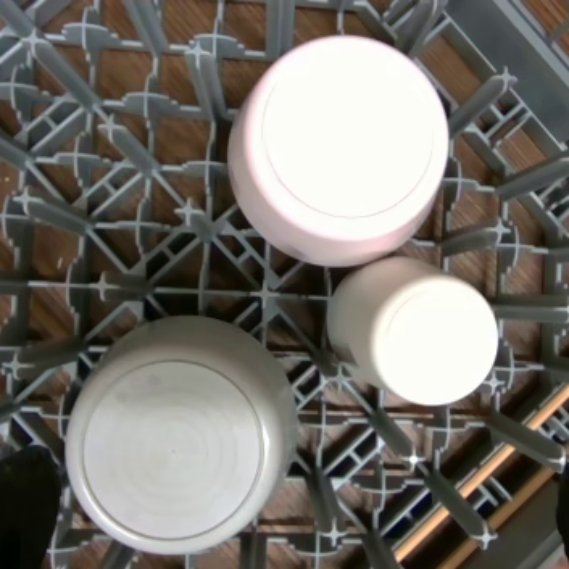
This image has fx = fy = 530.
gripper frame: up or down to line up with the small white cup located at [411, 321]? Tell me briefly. Shift down.
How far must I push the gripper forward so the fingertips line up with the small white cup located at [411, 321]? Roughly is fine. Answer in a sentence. For the fingertips to be even with the small white cup located at [411, 321], the arm must advance 124 mm.
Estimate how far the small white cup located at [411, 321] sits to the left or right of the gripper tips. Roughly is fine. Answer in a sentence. For the fingers to line up with the small white cup located at [411, 321], the hand should shift 43 mm right.
